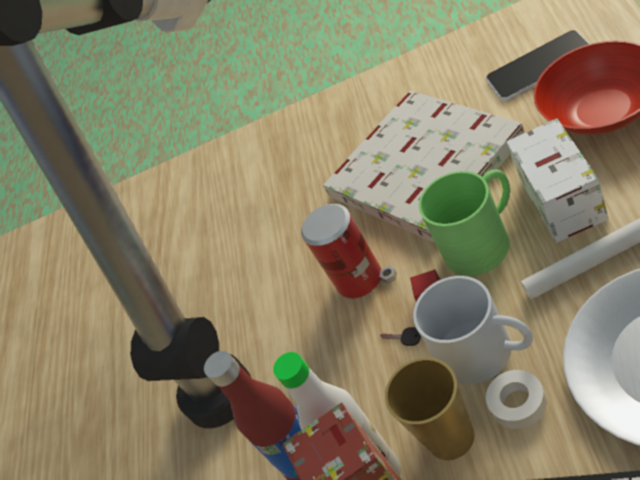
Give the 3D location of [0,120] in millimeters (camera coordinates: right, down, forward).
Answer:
(-1453, -544, 3963)

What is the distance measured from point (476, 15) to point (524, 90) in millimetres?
1856

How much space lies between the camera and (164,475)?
1085 millimetres

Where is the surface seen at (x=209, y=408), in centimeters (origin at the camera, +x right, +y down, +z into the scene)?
(-13.7, 20.8, 107.7)

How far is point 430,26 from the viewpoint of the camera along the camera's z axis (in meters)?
3.074

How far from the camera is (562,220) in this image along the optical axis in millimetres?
1040

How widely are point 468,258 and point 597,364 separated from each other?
206 mm

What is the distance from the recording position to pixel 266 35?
11.442 feet

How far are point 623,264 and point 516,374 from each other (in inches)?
7.45

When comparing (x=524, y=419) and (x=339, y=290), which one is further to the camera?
(x=339, y=290)

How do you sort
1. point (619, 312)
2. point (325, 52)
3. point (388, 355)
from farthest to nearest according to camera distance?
point (325, 52), point (388, 355), point (619, 312)

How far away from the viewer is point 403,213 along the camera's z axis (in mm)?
1167

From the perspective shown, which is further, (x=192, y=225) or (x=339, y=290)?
(x=192, y=225)

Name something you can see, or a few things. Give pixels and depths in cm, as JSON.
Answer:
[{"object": "box", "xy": [558, 180], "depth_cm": 102.7}, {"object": "mug", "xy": [459, 317], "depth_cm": 103.4}]

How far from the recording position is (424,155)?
122.2cm

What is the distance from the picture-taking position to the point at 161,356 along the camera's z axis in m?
1.017

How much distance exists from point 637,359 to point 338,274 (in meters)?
0.370

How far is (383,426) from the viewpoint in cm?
100.1
